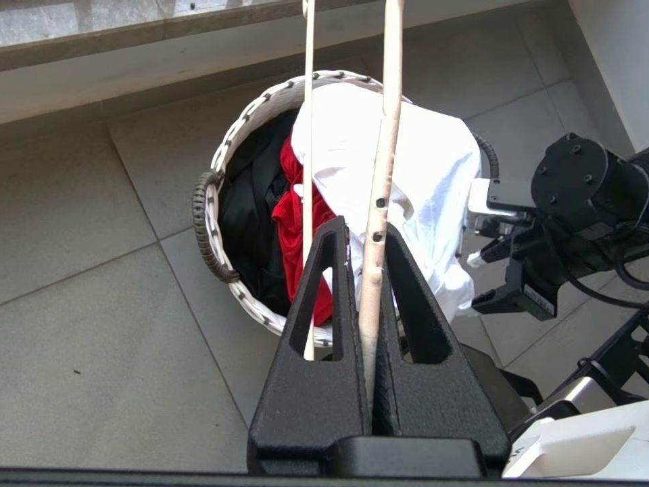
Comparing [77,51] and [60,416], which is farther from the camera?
[60,416]

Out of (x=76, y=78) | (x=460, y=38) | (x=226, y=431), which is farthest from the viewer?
(x=460, y=38)

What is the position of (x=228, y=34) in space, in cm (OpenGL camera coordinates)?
(-16.0, 35.0, -73.5)

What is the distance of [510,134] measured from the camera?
1309 millimetres

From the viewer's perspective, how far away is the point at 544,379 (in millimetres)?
1203

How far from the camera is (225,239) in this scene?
59.0cm

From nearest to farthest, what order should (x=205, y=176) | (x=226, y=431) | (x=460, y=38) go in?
(x=205, y=176), (x=226, y=431), (x=460, y=38)

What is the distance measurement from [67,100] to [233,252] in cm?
40.9

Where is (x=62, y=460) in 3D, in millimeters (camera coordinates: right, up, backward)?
(-429, -356, -704)

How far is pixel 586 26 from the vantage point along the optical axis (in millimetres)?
1422

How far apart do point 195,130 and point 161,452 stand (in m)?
0.620

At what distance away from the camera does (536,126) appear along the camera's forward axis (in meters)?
1.366

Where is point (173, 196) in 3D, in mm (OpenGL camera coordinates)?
(-297, 93, -861)

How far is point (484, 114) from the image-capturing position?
1.270m

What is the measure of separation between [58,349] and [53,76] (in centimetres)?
44.0

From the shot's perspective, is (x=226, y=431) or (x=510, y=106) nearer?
(x=226, y=431)

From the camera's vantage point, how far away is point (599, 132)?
149.4 cm

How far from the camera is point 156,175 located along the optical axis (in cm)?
85.4

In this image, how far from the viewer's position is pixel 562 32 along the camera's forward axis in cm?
146.2

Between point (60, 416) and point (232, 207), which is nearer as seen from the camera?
point (232, 207)

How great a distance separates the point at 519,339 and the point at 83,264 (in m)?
1.065

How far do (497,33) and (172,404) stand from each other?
4.378 feet

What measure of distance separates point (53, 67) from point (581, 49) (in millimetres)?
1522
